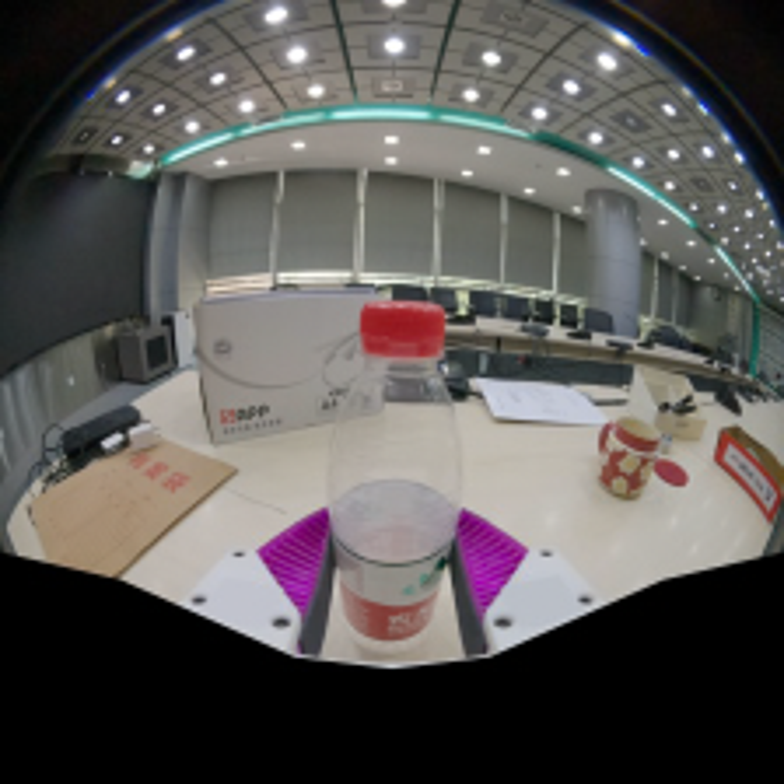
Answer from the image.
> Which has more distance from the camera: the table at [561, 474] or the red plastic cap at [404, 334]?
The table
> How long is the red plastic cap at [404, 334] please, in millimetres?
Roughly 28 mm
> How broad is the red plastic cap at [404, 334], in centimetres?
Roughly 1.9 cm
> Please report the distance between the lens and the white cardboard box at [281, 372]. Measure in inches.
Roughly 17.4 in
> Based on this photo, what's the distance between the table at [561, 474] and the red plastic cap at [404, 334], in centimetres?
Roughly 39.4 cm
